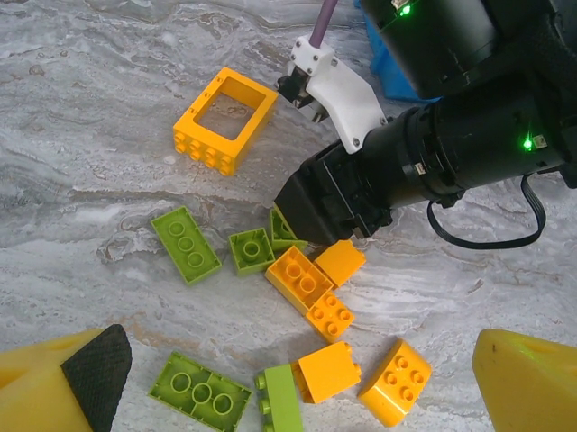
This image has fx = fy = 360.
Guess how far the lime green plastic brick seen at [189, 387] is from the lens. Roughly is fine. 244 millimeters
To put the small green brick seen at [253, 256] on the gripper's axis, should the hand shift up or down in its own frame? down
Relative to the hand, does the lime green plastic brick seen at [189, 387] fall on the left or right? left
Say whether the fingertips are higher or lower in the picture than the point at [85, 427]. higher
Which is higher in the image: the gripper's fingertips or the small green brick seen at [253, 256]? the small green brick seen at [253, 256]
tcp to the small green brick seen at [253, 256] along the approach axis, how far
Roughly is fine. 178 millimeters
